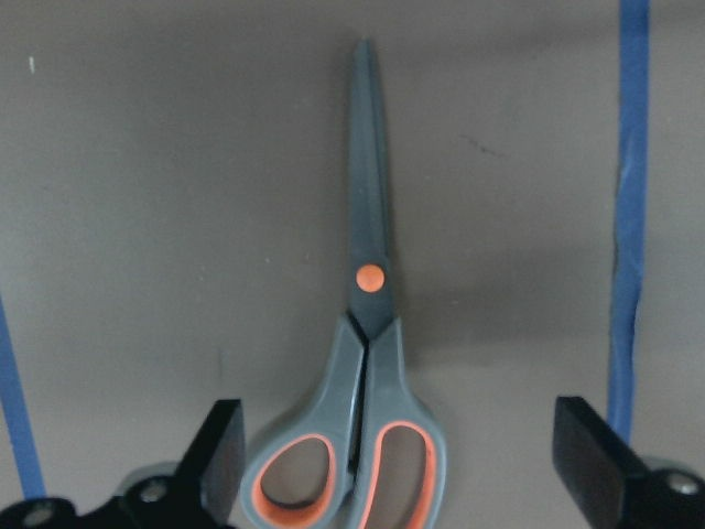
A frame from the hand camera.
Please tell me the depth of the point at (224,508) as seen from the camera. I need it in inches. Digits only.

4.3

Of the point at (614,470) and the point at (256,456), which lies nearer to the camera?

point at (614,470)

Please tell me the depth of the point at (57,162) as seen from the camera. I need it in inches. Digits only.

7.3

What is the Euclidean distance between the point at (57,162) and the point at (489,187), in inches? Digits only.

6.2

